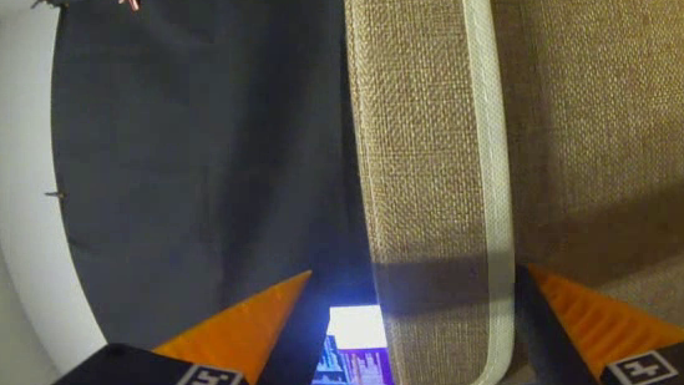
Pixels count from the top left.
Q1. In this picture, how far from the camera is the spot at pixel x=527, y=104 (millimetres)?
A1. 134 millimetres

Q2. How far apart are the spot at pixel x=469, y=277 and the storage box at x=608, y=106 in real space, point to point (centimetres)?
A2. 9.4 centimetres

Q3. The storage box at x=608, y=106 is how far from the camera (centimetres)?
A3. 13.3 centimetres

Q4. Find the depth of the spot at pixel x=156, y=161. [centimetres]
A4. 110.4 centimetres

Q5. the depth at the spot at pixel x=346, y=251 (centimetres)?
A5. 107.1 centimetres

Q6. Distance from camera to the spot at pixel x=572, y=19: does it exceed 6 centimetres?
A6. yes

